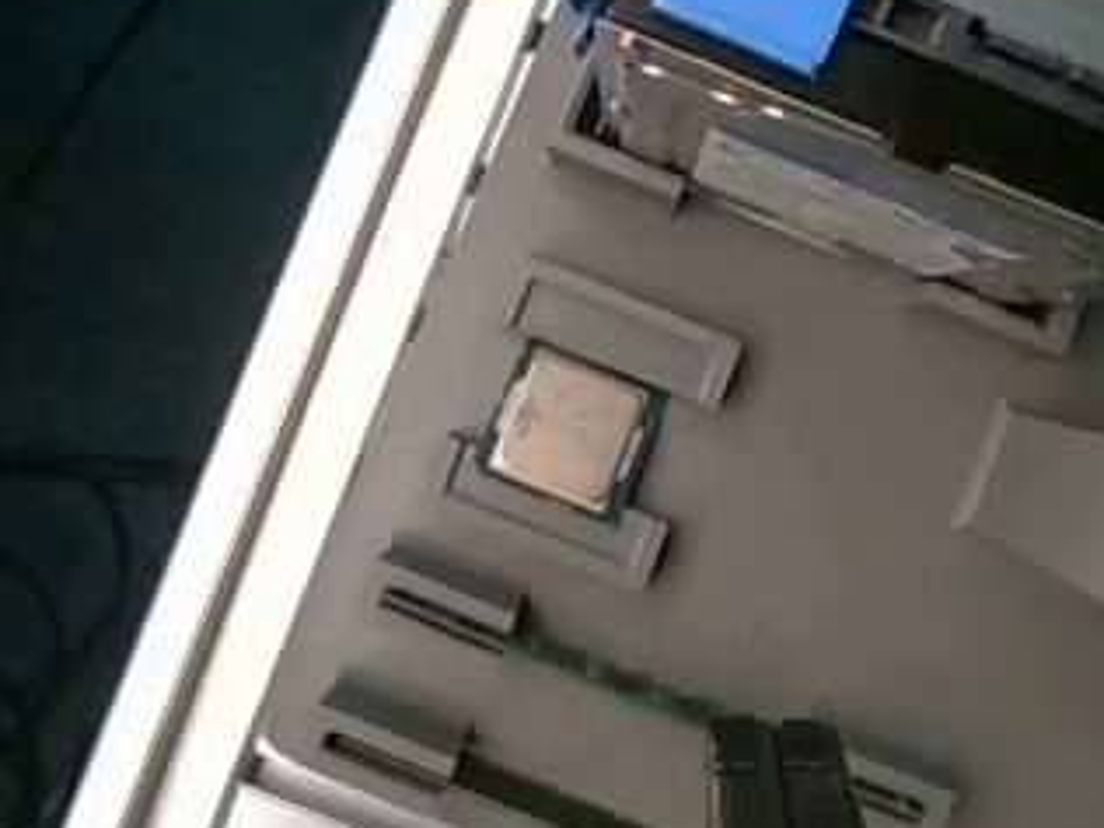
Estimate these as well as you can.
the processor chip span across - 3.6 centimeters
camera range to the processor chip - 33.6 centimeters
